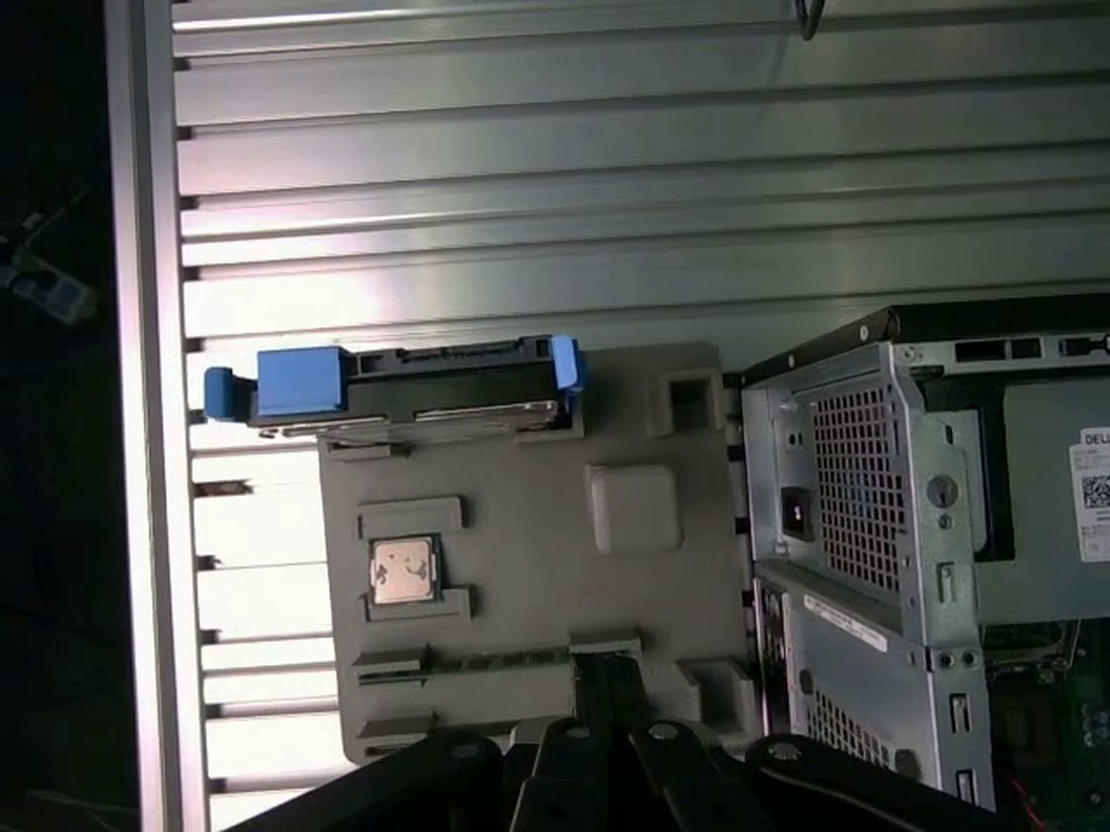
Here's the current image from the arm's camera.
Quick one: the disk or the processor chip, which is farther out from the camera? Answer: The processor chip
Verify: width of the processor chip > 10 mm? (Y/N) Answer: Y
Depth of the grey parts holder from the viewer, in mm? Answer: 365 mm
